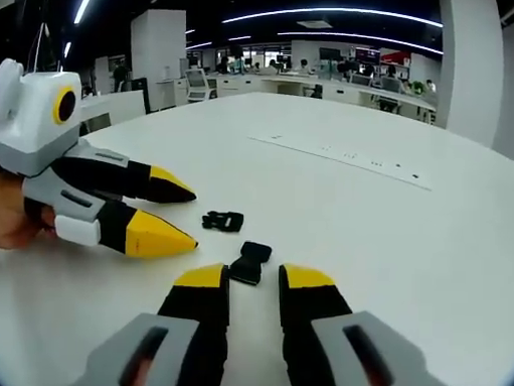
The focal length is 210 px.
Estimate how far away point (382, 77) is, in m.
2.829
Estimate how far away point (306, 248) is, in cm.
14.0
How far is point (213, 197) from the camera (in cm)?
19.7
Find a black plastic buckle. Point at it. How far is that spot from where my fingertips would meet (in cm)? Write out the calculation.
Where the fingertips would meet: at (273, 262), depth ~ 12.8 cm
Black plastic buckle: at (230, 221), depth ~ 16.2 cm
Ahead = object depth - fingertip depth = 16.2 - 12.8 = 3.4 cm
Right of the fingertips ~ -3.1 cm
Down from the fingertips ~ -2.0 cm
Total distance = sqrt(ahead**2 + right**2 + down**2) = sqrt(3.4**2 + (-3.1)**2 + (-2.0)**2) = 5.0 cm
